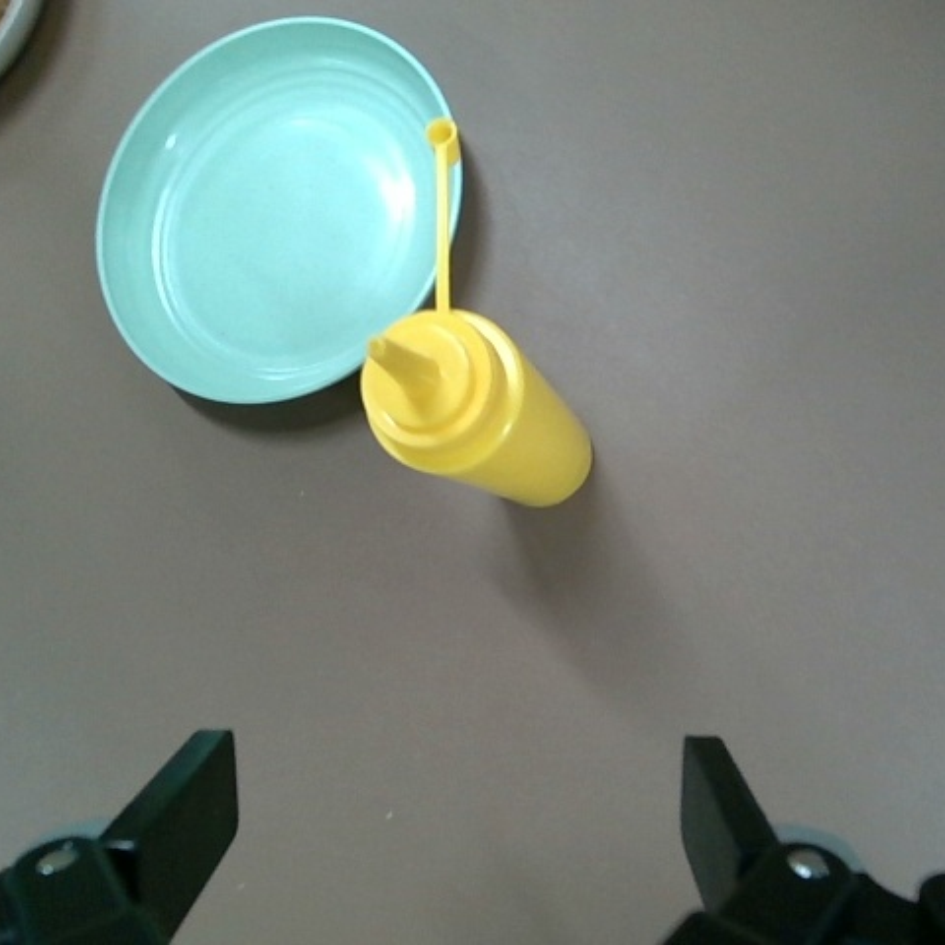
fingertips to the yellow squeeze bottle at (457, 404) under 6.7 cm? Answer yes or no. No
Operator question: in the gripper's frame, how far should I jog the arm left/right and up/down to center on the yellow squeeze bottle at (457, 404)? 0.4 cm left and 7.4 cm up
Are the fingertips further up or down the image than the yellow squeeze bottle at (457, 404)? Down
